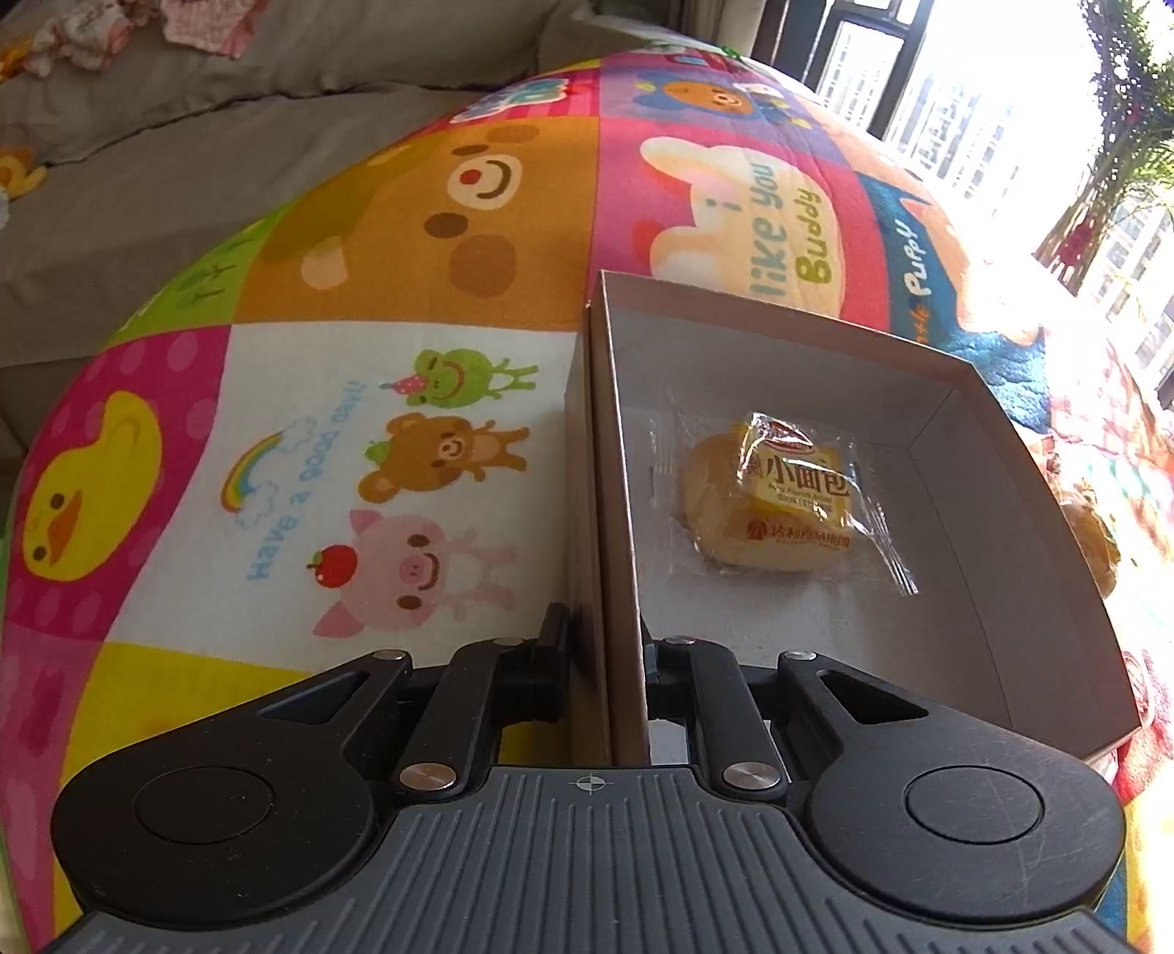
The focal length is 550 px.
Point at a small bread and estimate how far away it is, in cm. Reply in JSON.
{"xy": [735, 528], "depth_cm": 18.1}
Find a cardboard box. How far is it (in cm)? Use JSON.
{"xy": [1004, 634], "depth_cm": 18.2}
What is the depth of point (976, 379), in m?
0.209
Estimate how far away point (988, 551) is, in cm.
19.9
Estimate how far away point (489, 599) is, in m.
0.175
